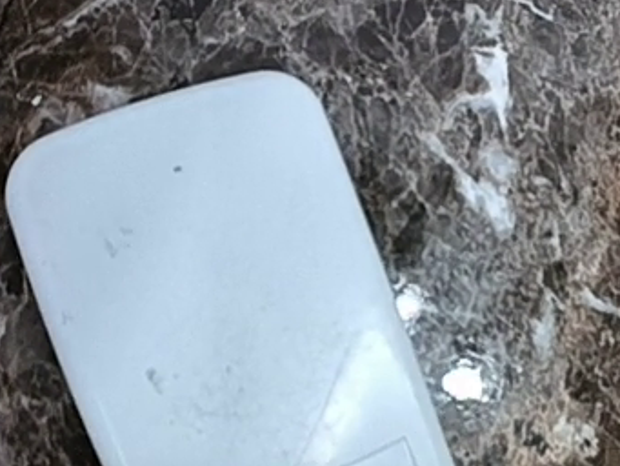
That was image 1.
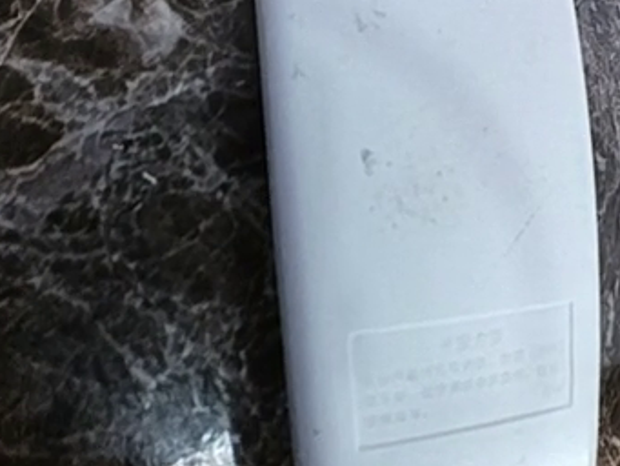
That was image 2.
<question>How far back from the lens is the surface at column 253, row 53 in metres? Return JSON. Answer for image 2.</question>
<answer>{"result_m": 0.099}</answer>
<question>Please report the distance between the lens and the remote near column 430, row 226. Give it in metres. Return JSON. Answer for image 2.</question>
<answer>{"result_m": 0.089}</answer>
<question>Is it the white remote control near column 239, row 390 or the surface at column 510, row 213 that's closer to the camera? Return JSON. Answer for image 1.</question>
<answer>{"result": "white remote control near column 239, row 390"}</answer>
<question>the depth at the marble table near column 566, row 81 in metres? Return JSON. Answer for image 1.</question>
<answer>{"result_m": 0.140}</answer>
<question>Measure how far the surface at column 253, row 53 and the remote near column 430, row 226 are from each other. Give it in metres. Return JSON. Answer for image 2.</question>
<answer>{"result_m": 0.040}</answer>
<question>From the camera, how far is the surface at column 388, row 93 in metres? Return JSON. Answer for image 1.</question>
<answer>{"result_m": 0.125}</answer>
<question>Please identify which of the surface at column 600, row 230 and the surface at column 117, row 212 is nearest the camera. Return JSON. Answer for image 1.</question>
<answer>{"result": "surface at column 117, row 212"}</answer>
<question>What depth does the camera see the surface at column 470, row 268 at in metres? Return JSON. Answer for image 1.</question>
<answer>{"result_m": 0.125}</answer>
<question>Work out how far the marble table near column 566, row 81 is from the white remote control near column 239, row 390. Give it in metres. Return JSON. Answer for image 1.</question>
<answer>{"result_m": 0.107}</answer>
